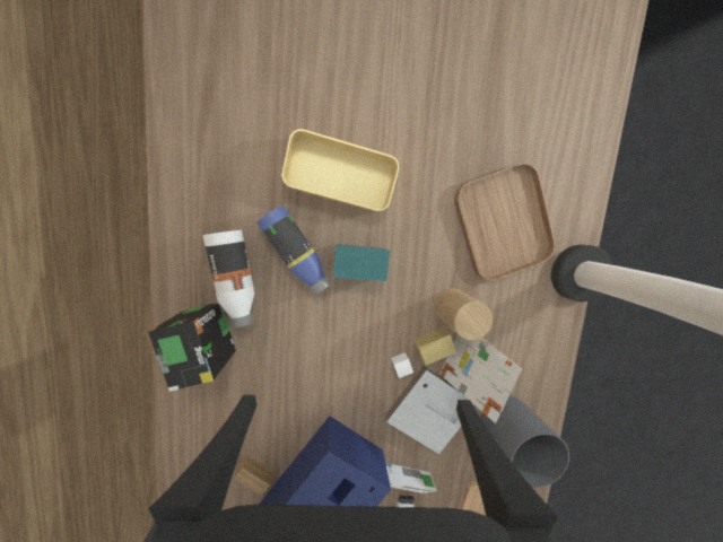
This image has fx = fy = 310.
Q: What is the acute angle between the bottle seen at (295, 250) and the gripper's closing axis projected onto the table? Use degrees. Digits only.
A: 55
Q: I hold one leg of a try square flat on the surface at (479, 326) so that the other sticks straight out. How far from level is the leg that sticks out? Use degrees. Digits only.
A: 90
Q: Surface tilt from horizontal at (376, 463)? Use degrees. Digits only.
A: 90
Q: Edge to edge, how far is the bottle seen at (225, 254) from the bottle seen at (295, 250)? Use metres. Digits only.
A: 0.023
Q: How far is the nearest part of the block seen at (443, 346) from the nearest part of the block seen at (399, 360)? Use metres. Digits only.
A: 0.020
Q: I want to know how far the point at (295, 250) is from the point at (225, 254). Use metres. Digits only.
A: 0.089
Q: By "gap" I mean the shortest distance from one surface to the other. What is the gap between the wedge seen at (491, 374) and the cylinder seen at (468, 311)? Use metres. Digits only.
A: 0.018
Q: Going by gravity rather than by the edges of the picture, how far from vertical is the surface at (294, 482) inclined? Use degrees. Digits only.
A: 1
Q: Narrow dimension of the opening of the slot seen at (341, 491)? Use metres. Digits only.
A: 0.021
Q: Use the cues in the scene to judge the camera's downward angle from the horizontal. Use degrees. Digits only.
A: 79
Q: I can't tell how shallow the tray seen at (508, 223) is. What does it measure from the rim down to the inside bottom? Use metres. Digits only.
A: 0.013
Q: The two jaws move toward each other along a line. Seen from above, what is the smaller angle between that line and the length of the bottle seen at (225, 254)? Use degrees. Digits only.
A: 81
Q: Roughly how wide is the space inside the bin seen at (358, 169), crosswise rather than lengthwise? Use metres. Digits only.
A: 0.070
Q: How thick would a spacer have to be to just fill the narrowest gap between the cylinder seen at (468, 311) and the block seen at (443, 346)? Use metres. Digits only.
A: 0.012
